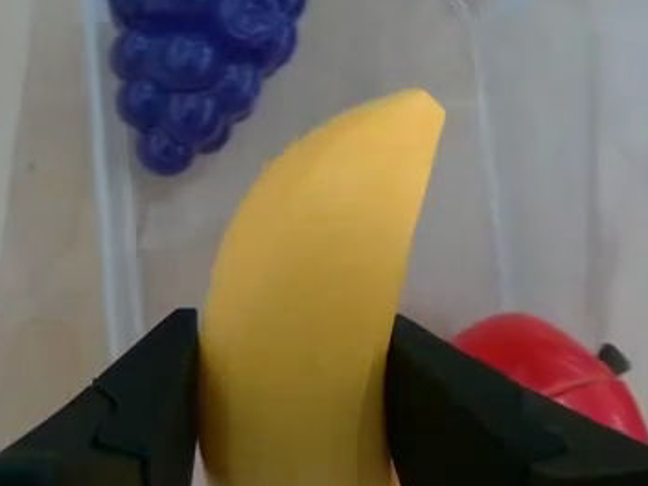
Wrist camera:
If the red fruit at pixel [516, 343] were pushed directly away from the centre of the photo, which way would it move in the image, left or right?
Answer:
right
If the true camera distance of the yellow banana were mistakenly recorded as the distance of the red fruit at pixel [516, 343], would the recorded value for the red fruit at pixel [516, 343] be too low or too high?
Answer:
too low
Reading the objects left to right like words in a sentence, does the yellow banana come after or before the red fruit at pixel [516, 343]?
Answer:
before
